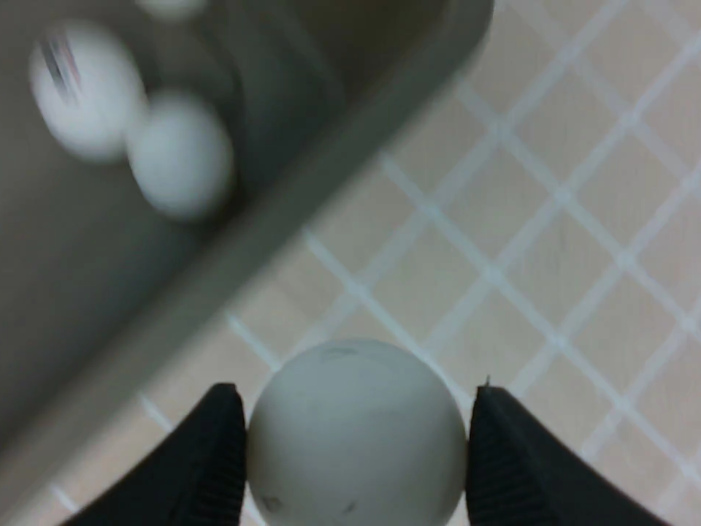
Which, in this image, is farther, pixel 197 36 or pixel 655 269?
pixel 655 269

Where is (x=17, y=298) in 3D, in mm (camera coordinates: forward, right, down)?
(261, -132, 14)

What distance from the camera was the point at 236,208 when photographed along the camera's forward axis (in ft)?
0.894

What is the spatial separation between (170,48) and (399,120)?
0.417 feet

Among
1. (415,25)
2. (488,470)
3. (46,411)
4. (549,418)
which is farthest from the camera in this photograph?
(549,418)

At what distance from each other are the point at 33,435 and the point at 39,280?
102 millimetres

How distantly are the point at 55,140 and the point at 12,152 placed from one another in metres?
0.017

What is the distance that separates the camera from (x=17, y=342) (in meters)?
0.261

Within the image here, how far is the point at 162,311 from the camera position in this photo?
0.182 meters

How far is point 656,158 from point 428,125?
4.13 inches

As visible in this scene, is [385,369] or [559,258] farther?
[559,258]

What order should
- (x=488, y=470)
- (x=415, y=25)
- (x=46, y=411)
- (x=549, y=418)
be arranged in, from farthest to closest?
(x=549, y=418) > (x=46, y=411) > (x=415, y=25) > (x=488, y=470)

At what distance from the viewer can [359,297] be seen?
28.0cm

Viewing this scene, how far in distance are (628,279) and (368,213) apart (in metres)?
0.119

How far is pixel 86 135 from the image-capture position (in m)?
0.245

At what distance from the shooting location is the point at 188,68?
273 mm

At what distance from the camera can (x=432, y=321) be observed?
283mm

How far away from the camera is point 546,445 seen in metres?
0.093

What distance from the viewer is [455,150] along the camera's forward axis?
0.289 meters

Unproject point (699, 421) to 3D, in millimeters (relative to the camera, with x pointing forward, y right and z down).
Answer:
(293, 154, 70)

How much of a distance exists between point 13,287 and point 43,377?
0.123 feet

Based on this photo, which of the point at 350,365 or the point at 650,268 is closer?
the point at 350,365

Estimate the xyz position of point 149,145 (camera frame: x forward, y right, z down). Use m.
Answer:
(0.240, -0.073, -0.043)
